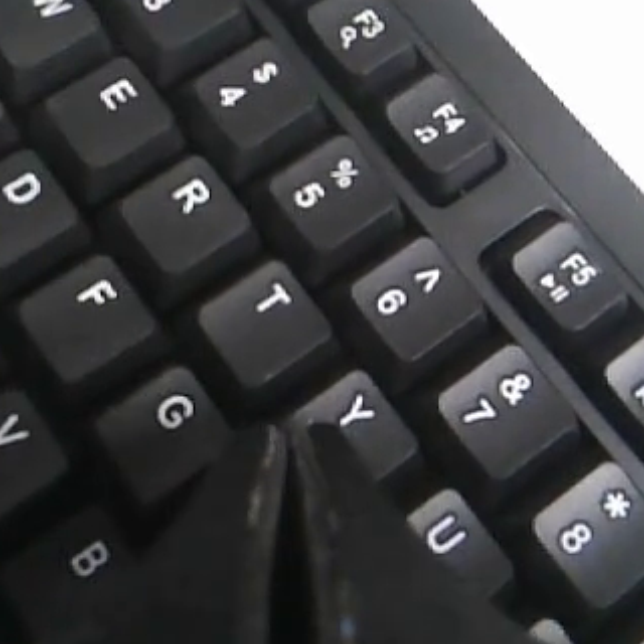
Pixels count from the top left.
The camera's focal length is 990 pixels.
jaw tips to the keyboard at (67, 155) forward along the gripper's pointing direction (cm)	3.7
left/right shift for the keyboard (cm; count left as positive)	3.0
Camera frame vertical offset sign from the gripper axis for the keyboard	up
